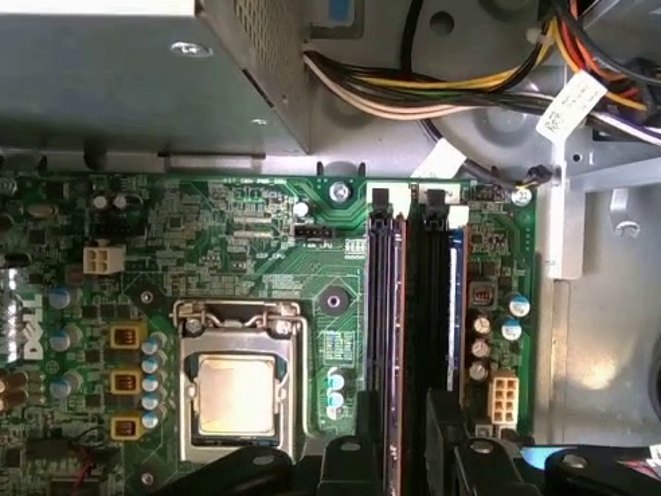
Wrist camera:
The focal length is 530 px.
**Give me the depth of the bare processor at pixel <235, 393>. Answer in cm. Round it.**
21 cm

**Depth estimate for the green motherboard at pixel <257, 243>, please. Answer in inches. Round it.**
8 in

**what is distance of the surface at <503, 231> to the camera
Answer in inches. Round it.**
8 in

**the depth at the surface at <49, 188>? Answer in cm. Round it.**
22 cm

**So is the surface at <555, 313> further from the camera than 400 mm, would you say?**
no

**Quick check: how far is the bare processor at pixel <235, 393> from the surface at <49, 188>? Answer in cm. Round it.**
11 cm

